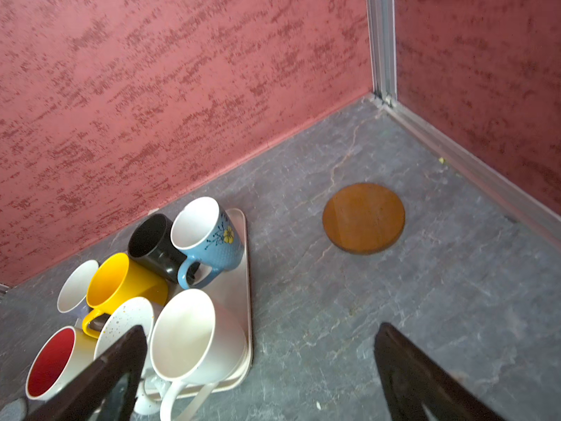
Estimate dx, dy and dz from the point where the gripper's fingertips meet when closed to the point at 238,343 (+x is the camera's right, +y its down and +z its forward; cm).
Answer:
(-4.0, 9.9, 18.5)

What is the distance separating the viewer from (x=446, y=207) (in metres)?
0.33

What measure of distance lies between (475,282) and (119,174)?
647mm

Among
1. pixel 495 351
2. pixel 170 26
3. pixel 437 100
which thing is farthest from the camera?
pixel 437 100

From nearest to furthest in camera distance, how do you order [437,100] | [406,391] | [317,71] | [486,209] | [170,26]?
[406,391]
[486,209]
[170,26]
[437,100]
[317,71]

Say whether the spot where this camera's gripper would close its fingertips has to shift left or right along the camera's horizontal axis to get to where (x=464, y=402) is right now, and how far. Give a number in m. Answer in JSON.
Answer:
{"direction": "right", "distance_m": 0.056}

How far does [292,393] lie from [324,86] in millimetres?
510

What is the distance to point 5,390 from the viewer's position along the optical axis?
0.42 metres

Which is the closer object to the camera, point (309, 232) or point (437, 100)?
point (309, 232)

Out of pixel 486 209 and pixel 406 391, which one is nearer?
pixel 406 391

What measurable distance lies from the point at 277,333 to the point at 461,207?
10.95 inches

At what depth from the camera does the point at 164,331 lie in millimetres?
261

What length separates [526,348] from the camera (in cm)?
23.6

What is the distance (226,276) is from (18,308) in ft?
2.11

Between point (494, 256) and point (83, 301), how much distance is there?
0.56 metres

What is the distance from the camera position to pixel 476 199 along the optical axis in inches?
12.67

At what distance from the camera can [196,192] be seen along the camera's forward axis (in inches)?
21.80

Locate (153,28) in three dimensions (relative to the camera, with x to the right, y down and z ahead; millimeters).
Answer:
(-210, -280, 362)

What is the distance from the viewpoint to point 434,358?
0.25m

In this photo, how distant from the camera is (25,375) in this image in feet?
1.39

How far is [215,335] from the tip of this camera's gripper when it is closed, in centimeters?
15.8

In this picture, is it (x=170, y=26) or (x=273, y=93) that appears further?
(x=273, y=93)

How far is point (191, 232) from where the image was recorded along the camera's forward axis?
0.36 m

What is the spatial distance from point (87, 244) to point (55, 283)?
115 millimetres

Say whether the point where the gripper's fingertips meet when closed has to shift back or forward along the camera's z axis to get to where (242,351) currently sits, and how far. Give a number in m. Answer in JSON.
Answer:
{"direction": "forward", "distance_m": 0.196}

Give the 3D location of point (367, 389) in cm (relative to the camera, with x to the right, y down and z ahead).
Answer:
(8.6, 17.0, 25.4)

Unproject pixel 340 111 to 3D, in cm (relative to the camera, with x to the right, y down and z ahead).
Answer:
(12.6, -20.1, 52.0)
